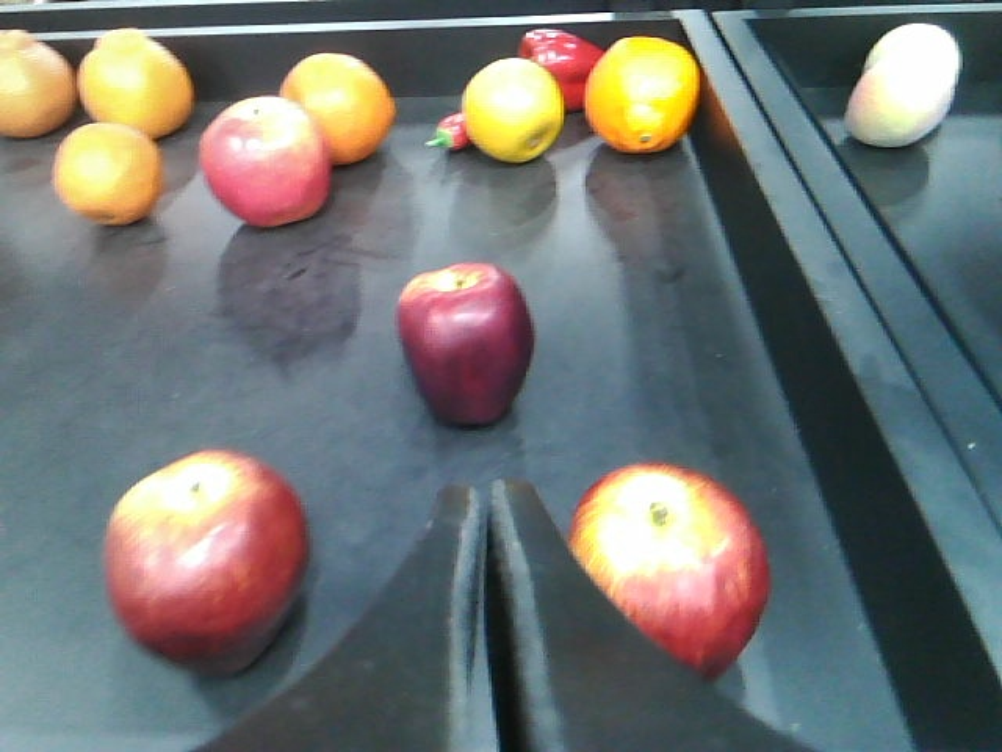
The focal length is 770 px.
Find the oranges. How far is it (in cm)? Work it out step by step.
Pixel: (342, 105)
Endpoints: (309, 56), (377, 148)
Span in the image = sqrt((377 - 309)^2 + (148 - 56)^2) = 114 px
Real span ≈ 9.6 cm
Depth = focal length * real span / span in the image = 770 * 9.6 / 114 = 64.8 cm
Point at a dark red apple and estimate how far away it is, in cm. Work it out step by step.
Pixel: (465, 343)
Endpoints: (448, 267), (492, 424)
Span in the image = sqrt((492 - 448)^2 + (424 - 267)^2) = 163 px
Real span ≈ 9.0 cm
Depth = focal length * real span / span in the image = 770 * 9.0 / 163 = 42.5 cm
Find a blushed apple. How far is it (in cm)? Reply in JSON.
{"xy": [672, 561], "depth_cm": 27.5}
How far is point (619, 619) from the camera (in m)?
0.080
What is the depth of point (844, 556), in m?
0.360
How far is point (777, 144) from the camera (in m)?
0.535
